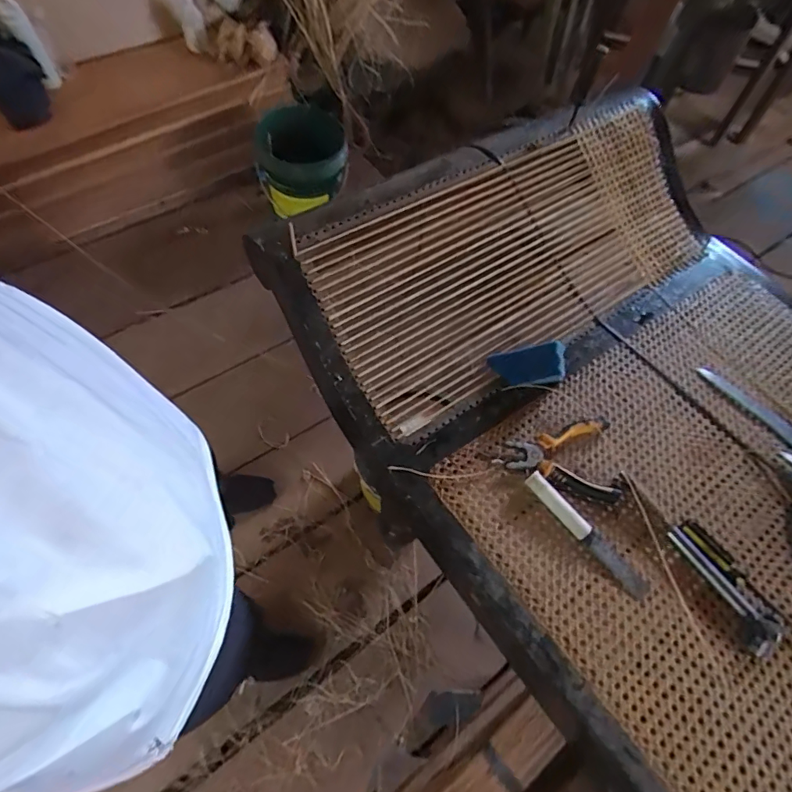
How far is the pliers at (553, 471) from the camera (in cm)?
64.9
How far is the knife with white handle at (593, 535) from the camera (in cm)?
59.0
